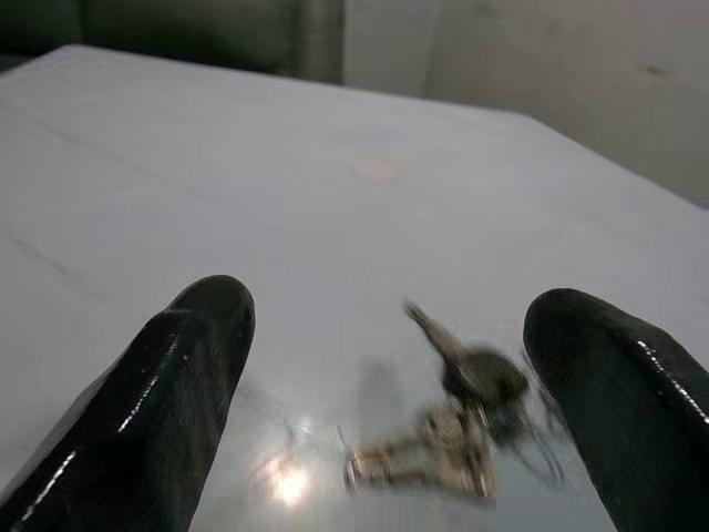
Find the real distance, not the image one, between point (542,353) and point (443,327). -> roughly 5.9 inches
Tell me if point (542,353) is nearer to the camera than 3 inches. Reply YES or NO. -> NO
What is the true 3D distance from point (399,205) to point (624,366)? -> roughly 12.4 inches
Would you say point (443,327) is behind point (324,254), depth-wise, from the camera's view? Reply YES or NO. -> NO
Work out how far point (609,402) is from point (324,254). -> roughly 9.0 inches
